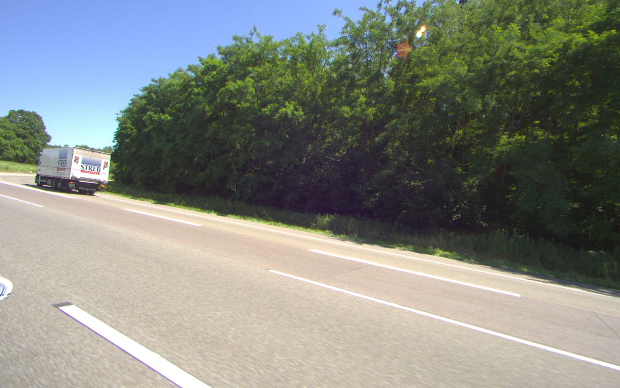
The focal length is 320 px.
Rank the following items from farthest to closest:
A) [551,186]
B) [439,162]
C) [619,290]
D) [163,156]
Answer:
1. [163,156]
2. [439,162]
3. [551,186]
4. [619,290]

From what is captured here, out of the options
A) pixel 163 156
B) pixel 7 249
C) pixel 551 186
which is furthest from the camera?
pixel 163 156

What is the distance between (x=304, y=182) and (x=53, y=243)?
57.7ft

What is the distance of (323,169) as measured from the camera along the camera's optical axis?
900 inches

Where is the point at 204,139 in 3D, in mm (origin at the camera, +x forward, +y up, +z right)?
(30733, 5832, -10310)

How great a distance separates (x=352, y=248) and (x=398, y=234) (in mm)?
6820

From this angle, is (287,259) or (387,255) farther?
(387,255)

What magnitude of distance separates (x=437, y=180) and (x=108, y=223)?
625 inches

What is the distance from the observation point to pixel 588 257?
45.3ft

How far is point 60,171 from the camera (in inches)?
980

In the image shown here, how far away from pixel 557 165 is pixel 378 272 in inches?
516

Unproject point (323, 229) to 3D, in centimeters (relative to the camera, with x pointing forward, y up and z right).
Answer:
(2014, -163, 77)

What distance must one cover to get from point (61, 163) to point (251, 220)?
16458 millimetres

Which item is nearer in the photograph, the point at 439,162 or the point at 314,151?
the point at 439,162

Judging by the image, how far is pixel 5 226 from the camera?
8075 mm

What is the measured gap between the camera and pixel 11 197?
15764 millimetres

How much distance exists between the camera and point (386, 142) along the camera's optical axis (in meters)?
25.8

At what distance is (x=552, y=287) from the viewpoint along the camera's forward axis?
32.7 ft

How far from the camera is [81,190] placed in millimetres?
24207

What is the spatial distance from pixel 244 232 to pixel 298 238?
7.85ft

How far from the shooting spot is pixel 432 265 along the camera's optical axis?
36.7 ft

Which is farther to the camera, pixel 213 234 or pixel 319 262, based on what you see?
pixel 213 234

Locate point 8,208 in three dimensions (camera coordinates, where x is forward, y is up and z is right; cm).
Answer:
(1163, -21, -1107)
